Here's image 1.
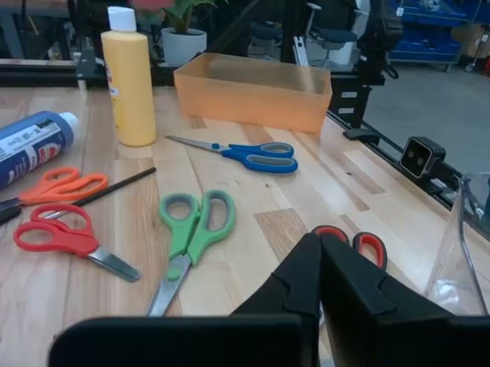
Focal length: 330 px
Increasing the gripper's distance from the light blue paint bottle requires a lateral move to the right.
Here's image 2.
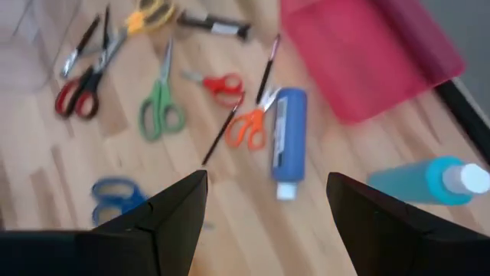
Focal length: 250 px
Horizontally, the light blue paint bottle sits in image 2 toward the right.
